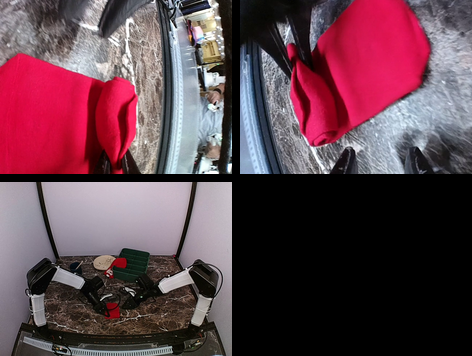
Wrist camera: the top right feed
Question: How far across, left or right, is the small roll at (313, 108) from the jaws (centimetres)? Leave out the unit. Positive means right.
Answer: -4.7

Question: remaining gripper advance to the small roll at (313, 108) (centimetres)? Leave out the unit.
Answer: 4.1

